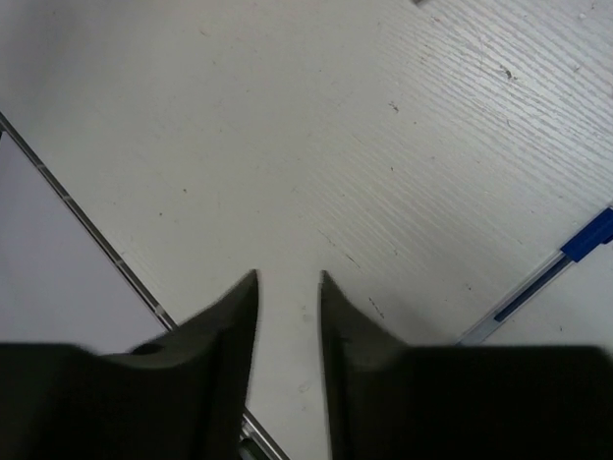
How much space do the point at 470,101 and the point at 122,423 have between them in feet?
0.734

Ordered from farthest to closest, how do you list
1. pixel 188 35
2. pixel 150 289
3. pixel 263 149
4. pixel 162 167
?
pixel 150 289, pixel 162 167, pixel 188 35, pixel 263 149

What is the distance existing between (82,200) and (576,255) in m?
0.405

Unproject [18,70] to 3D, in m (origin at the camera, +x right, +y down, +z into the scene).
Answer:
(-0.304, -0.168, 0.403)

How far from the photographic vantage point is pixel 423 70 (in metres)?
0.223

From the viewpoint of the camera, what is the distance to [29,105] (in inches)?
15.74

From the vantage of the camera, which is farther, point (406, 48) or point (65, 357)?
point (406, 48)

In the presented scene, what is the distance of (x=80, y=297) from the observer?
0.392 m

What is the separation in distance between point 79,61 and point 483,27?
34.7cm

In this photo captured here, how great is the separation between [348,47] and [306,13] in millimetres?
39

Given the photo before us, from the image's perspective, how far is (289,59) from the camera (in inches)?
10.25

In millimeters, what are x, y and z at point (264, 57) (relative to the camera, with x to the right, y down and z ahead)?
(-29, -120, 269)

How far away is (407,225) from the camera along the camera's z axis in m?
0.236

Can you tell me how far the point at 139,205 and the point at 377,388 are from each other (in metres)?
0.336

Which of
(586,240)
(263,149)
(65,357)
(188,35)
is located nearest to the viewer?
(65,357)

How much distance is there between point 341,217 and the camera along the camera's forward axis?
10.03 inches

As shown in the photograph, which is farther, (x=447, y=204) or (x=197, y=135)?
(x=197, y=135)

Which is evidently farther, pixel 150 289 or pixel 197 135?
pixel 150 289

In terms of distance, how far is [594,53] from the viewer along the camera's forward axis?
0.611 ft

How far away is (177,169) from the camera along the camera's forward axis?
1.036 feet

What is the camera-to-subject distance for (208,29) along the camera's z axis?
28.8 centimetres

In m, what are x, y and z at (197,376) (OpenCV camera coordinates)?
(-0.017, 0.024, 0.061)
